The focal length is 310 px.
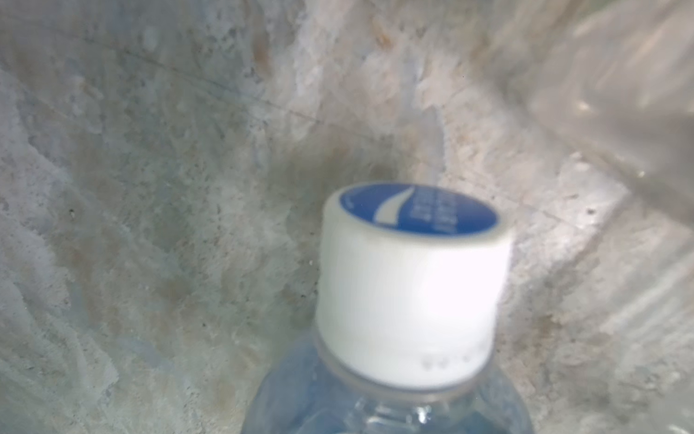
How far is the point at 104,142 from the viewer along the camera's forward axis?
102 millimetres

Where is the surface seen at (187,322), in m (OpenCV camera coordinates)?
(-0.059, 0.038, 0.122)

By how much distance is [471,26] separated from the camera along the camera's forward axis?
0.063 metres

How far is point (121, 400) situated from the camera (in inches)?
6.22

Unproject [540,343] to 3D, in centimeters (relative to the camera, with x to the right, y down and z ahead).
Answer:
(5.5, 3.4, 8.1)

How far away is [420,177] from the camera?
7.6 cm

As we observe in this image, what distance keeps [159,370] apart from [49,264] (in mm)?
56

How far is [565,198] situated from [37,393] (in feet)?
0.852

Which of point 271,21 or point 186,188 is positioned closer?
point 271,21

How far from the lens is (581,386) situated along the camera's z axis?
0.270 ft

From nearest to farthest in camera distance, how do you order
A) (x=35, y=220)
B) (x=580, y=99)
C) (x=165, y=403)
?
(x=580, y=99) → (x=35, y=220) → (x=165, y=403)

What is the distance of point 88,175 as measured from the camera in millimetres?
108

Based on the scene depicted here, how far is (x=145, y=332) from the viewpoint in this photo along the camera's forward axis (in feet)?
0.430

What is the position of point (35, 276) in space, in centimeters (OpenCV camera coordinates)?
(-12.4, 2.3, 13.8)

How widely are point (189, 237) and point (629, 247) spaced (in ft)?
0.402

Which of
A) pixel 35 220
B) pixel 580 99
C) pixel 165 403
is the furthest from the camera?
pixel 165 403

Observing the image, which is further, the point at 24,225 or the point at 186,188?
the point at 24,225

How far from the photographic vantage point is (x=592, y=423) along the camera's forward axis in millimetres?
85

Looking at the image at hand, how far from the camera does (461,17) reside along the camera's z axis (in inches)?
2.47

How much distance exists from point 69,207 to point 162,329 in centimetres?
5.1

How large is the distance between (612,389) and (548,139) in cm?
7.2

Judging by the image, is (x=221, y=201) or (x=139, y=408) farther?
(x=139, y=408)

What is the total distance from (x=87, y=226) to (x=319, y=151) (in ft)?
0.301
